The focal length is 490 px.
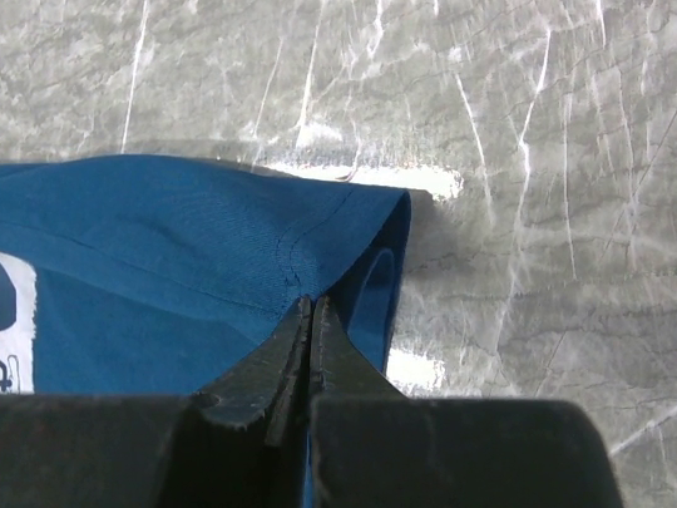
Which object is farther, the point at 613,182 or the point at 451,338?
the point at 451,338

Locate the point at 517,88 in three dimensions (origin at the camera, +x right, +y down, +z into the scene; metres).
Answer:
(0.062, -0.057, 0.170)

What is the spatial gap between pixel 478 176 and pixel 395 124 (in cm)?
3.9

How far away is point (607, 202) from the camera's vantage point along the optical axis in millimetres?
160

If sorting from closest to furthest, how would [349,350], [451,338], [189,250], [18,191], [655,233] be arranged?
1. [349,350]
2. [655,233]
3. [451,338]
4. [189,250]
5. [18,191]

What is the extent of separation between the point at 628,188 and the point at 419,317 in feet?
0.282

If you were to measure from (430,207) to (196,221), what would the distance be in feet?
0.333

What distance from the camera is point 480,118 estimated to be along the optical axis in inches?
6.97

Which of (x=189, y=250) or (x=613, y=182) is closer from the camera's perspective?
(x=613, y=182)

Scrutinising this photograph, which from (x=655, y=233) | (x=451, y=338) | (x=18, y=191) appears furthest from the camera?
(x=18, y=191)

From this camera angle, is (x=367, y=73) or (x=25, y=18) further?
(x=25, y=18)

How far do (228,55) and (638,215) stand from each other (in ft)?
0.609

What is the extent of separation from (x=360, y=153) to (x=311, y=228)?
45 mm

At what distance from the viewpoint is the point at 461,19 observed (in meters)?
0.177

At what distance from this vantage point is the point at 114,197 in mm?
256

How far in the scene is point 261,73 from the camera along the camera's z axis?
0.224 meters

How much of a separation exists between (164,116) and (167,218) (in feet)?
0.217

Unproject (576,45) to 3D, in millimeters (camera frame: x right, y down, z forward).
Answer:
(77, -68, 159)

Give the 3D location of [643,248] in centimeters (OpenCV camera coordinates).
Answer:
(9.6, -0.2, 15.6)

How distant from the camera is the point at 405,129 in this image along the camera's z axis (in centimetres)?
19.2

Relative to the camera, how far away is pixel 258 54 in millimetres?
224

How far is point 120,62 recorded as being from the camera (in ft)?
0.897

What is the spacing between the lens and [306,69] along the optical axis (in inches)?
8.35
